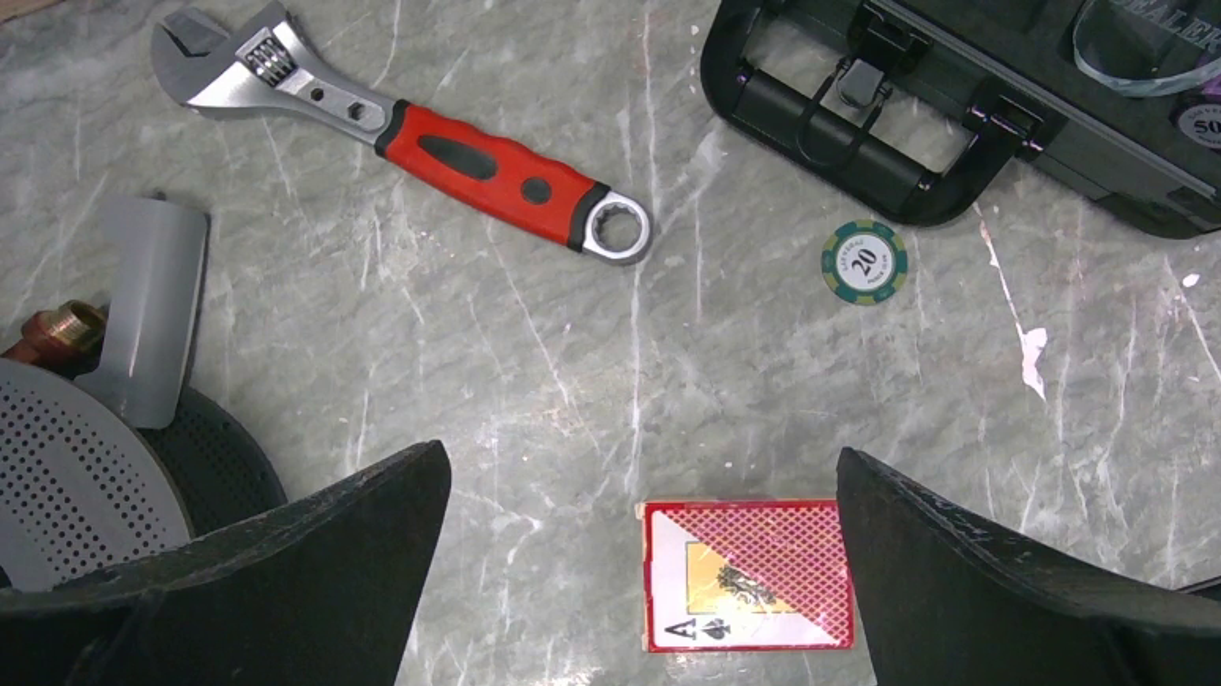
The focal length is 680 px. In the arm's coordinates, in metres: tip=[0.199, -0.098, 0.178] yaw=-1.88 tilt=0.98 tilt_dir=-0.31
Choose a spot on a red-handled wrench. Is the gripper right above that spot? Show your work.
Red-handled wrench: pixel (248, 71)
Where the gripper would land: (653, 452)
Gap right in the picture ≈ -0.193 m
Gap up in the picture ≈ 0.177 m
Picture right, in the arm's axes = (cos(yaw), sin(yaw)) = (cos(-1.88), sin(-1.88)) = (-0.304, -0.953)
Picture up, in the arm's axes = (-sin(yaw), cos(yaw)) = (0.953, -0.304)
Move = gap right × picture right + gap up × picture up = -0.193 × (-0.304, -0.953) + 0.177 × (0.953, -0.304) = (0.227, 0.130) m
Goal = tip + move = (0.199, -0.098) + (0.227, 0.130) = (0.426, 0.032) m
Length of the move = √(0.227² + 0.130²) = 0.262 m
Lined up (within 0.02 m)? 0.262 ≥ 0.02, so no
